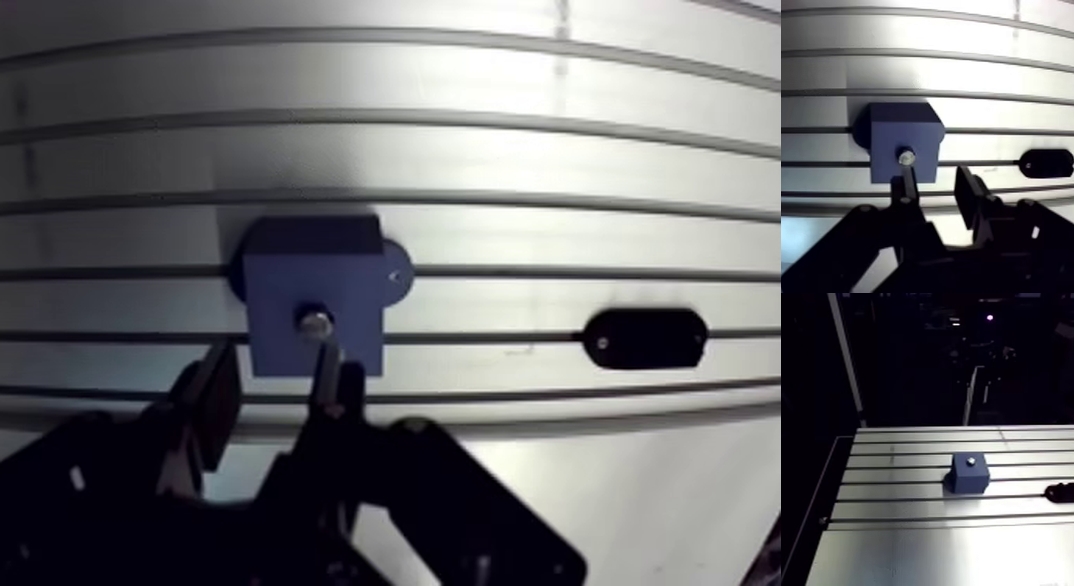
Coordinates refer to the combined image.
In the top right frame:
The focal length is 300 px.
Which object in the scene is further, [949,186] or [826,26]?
[949,186]

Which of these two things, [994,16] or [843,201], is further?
[843,201]

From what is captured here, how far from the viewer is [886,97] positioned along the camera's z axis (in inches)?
14.28

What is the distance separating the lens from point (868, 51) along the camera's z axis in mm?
339

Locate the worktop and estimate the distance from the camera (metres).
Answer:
(788, 77), 0.326 metres

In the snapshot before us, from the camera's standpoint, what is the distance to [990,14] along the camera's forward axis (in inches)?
13.48

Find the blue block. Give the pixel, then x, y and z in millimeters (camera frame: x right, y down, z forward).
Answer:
(897, 125), at (-31, -22, 307)

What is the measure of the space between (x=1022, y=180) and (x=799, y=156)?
0.336m

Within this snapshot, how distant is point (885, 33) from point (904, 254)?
0.286 metres

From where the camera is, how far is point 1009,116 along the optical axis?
40.8 centimetres

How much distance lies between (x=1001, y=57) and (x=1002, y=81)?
0.105ft

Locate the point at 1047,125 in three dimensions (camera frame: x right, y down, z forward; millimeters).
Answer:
(183, -32, 426)

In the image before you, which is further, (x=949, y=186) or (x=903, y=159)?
(x=949, y=186)

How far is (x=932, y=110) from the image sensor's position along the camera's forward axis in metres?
0.350

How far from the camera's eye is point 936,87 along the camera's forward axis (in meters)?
0.369

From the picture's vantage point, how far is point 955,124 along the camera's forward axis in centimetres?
39.6

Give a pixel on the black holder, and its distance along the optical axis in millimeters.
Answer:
(1046, 162), 430 millimeters

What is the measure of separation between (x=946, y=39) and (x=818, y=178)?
251 mm

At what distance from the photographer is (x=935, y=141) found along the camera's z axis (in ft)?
1.060

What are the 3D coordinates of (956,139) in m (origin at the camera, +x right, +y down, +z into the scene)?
(0.040, -0.009, 0.407)
